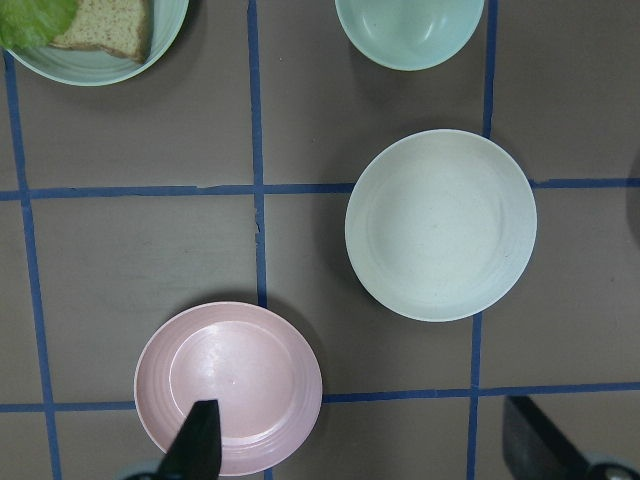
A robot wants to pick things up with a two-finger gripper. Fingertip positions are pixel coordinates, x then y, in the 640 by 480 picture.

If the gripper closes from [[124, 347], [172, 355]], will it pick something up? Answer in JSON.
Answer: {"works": true}

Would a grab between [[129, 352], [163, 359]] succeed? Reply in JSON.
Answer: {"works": true}

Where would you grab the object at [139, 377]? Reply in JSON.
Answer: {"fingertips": [[132, 354], [157, 361]]}

